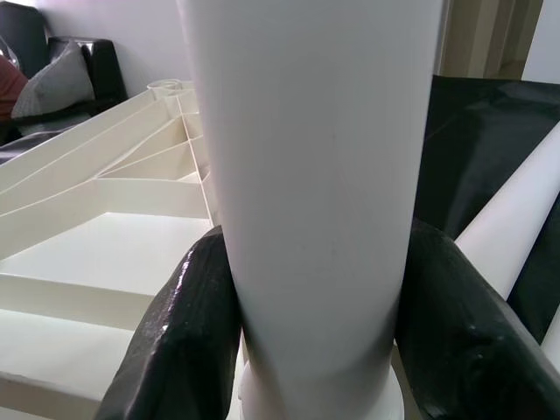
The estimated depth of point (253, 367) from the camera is 3.0 inches.
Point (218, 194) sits 2.4 inches from the camera.
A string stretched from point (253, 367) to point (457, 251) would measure 1.9 inches.
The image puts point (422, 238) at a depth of 2.8 inches.
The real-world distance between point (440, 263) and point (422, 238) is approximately 0.3 inches.
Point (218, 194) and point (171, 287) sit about 0.8 inches from each other.
